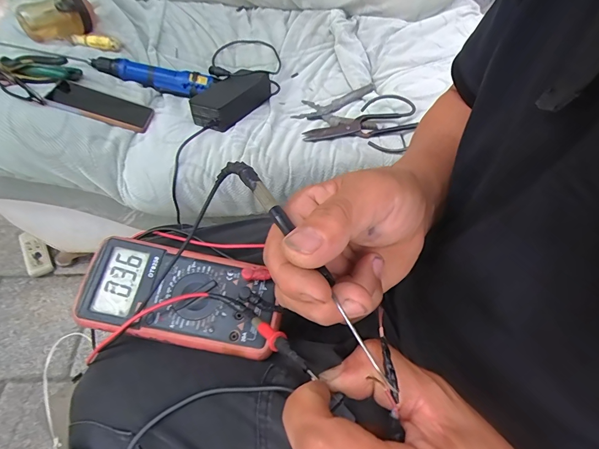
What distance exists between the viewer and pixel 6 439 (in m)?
0.67

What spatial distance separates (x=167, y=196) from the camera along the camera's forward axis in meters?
0.61

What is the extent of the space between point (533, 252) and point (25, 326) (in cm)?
99.1

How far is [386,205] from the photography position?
0.20 m

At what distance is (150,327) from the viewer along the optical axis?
0.32 m

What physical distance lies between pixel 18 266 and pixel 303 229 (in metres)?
0.98

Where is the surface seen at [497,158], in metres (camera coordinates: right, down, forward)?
(0.130, -0.043, 0.229)

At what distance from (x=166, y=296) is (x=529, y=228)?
293mm

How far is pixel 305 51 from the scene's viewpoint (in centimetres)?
81.3

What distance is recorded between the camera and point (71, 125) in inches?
22.32

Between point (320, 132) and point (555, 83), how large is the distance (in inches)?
18.75

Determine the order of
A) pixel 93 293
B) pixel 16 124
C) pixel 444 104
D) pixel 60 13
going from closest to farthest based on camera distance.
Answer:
pixel 93 293 → pixel 444 104 → pixel 16 124 → pixel 60 13

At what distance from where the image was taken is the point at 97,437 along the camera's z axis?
0.956 feet

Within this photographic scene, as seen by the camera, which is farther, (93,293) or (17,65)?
(17,65)

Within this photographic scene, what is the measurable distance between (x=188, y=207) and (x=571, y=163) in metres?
0.54

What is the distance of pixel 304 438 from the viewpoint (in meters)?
0.15

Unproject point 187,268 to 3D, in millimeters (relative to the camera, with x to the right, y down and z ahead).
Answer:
(-108, 43, 338)

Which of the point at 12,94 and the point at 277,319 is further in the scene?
the point at 12,94

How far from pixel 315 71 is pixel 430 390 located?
73.4 centimetres

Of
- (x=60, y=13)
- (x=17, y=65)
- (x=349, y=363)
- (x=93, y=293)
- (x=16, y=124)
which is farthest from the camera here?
(x=60, y=13)

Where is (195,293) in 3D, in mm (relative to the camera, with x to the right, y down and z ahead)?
(-95, 64, 321)

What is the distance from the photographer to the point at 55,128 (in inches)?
21.67

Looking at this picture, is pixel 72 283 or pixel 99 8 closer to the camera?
pixel 99 8
